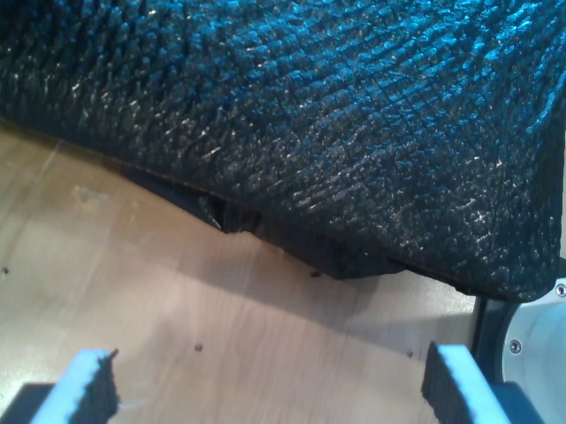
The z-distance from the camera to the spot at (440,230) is 25.6 centimetres.
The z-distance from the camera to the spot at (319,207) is 24.8 centimetres.
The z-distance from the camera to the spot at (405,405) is 33.4 centimetres.
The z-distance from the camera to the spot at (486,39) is 30.0 centimetres.
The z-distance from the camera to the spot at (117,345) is 29.9 centimetres.
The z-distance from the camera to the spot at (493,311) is 35.5 centimetres.
